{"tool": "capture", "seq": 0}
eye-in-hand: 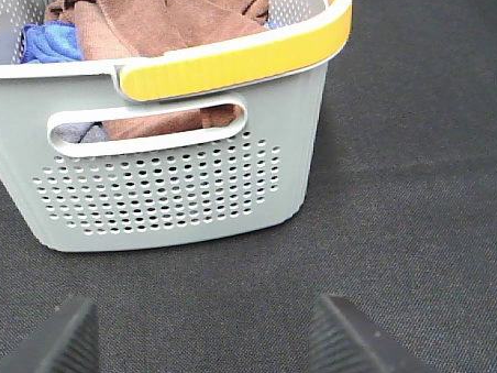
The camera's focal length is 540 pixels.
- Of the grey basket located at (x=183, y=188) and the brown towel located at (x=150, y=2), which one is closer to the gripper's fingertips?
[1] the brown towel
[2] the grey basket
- [2] the grey basket
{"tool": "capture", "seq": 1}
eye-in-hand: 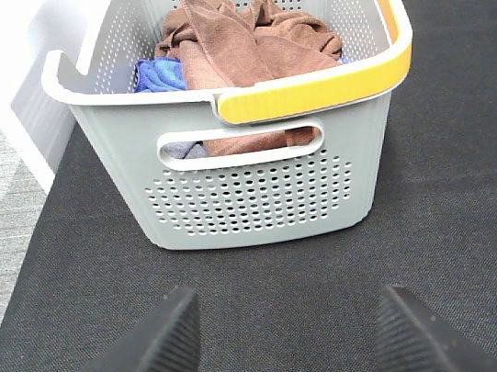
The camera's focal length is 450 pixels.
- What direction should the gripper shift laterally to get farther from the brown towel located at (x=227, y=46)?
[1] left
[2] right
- [2] right
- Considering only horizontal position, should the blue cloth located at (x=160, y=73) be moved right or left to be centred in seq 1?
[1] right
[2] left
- [1] right
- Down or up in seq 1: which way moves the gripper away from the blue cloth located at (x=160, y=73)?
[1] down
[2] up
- [1] down
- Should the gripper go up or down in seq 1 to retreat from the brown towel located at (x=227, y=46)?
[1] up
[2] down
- [2] down
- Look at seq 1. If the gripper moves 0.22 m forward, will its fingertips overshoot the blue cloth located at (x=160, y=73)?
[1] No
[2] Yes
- [1] No
